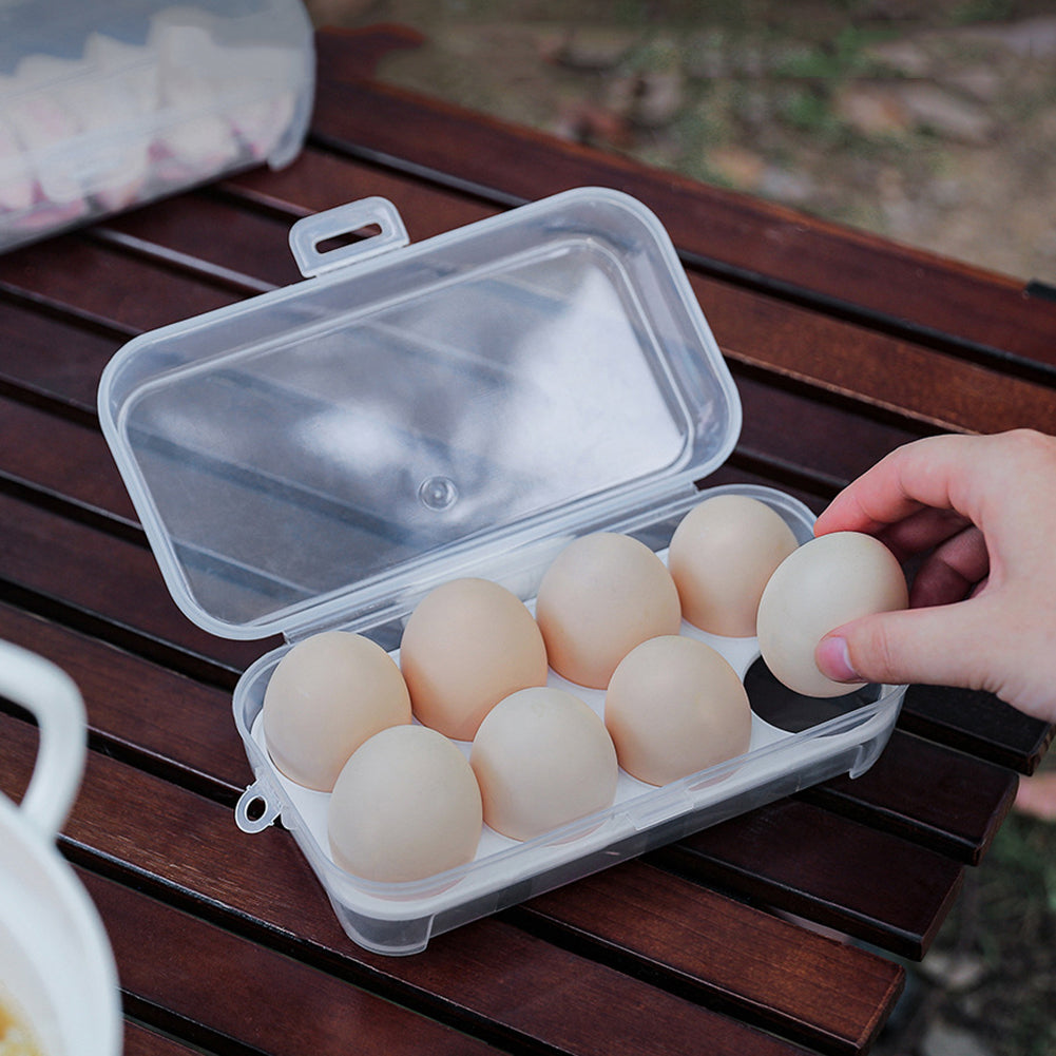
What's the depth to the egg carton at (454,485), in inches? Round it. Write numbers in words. Twenty-four inches
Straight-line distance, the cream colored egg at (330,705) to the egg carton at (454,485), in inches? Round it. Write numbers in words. Four inches
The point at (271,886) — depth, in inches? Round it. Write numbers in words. Twenty-two inches
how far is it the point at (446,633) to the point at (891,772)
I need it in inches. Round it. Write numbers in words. Five inches
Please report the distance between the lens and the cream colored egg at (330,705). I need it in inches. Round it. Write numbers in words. Twenty-one inches
